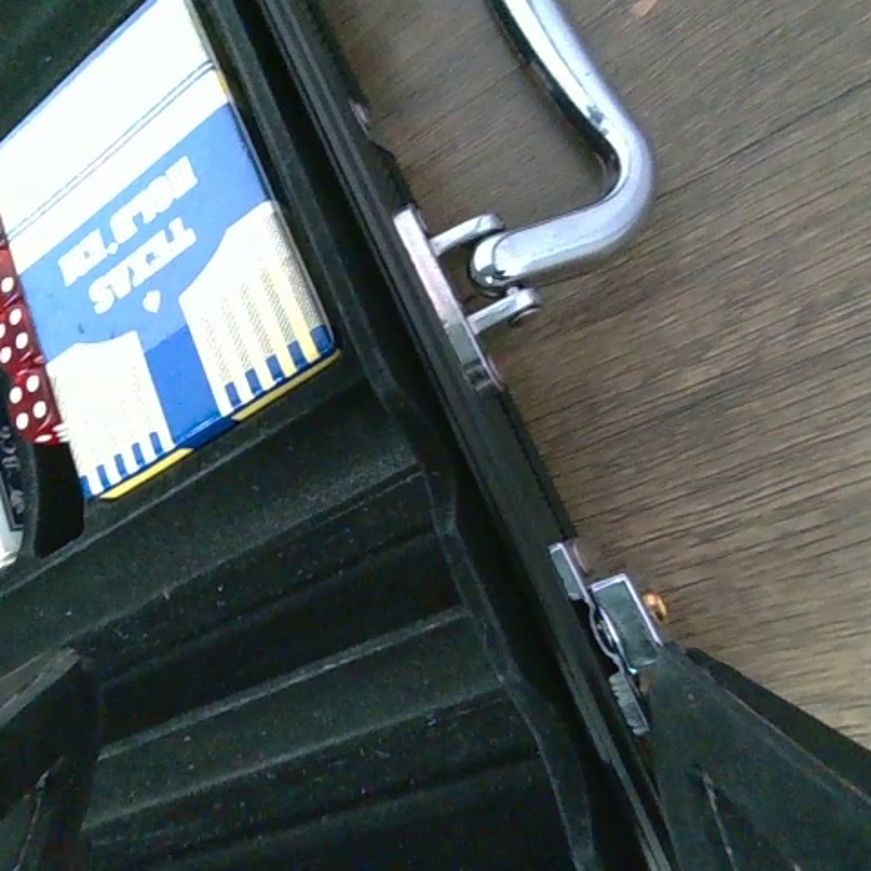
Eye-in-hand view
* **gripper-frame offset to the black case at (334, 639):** Left 0.7 cm / down 2.7 cm / forward 4.1 cm.
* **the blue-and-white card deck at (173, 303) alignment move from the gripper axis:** Left 3.9 cm / up 3.6 cm.
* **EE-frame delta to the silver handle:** Right 3.2 cm / up 5.1 cm / forward 4.4 cm.
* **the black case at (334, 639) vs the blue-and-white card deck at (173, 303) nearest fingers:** The black case.
